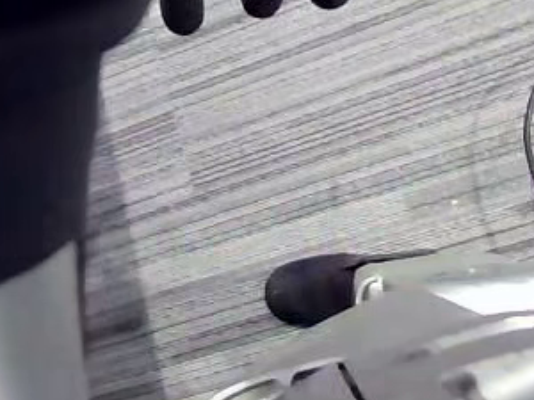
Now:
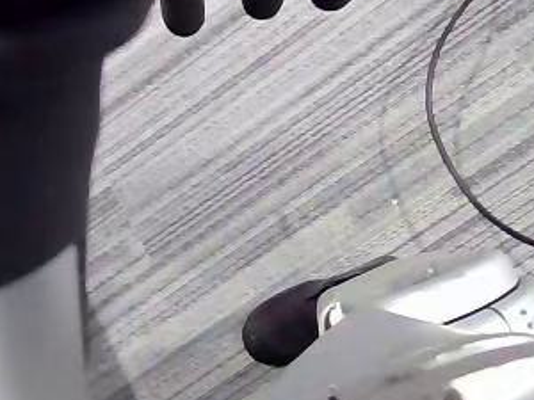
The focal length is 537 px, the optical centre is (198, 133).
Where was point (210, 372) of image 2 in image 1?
[225, 310]
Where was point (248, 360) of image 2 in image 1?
[264, 309]
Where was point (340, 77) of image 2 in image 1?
[434, 65]
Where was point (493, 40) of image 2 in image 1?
out of view
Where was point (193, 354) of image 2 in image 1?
[210, 289]
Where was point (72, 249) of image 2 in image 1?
on the gripper
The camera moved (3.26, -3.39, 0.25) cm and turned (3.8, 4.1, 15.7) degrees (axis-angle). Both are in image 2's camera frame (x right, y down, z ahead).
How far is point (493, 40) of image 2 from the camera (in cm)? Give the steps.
Same point in image 1: out of view, so can't triangulate
Estimated depth ≈ 58.6 cm
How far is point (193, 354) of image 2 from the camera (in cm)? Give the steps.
Same point in image 1: (210, 289)
Lens distortion: small
Without the rotation = (210, 289) rotated by (-3.8, -4.1, -15.7) degrees = (219, 324)
Shift in y = 324 - 354 = -30 px
Pixels from centre = 324 - 133 = 191 px
Depth = (focal length × move down - pixels from centre × move ahead) / shift = (537 × (-3.39) - 191 × 0.25) / (-30) = (-1820.43 - 47.75) / (-30) = -1868.18 / (-30) = 62.3 cm
